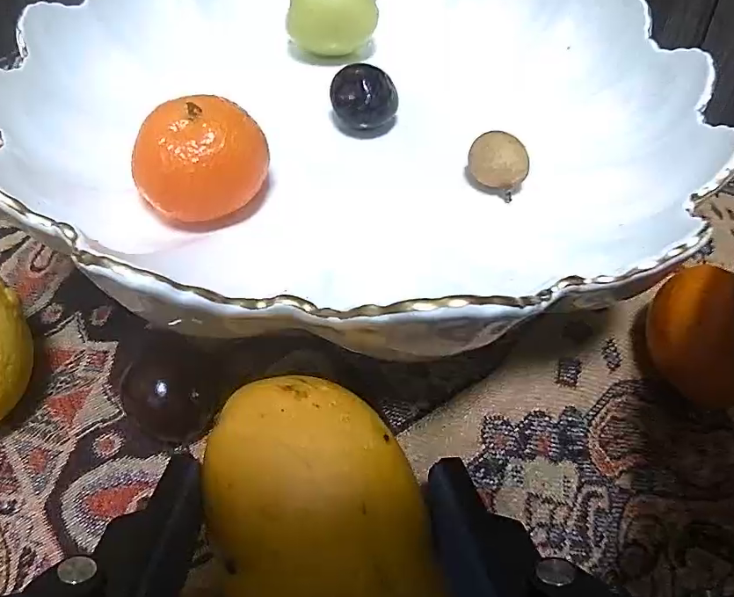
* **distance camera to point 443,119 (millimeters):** 234
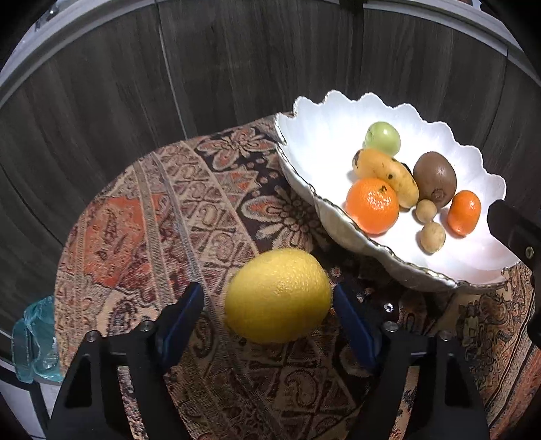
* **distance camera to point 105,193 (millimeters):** 229
